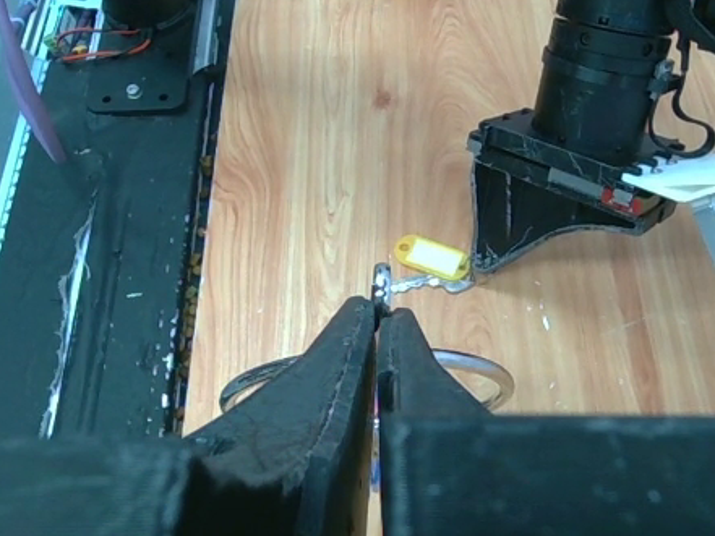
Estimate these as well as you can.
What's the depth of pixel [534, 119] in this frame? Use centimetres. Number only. 33.8
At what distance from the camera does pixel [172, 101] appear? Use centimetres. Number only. 49.6
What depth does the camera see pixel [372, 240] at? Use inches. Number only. 17.6
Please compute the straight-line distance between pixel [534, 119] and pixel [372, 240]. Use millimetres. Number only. 145
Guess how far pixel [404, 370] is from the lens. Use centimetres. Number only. 10.4
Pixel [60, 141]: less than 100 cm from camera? yes
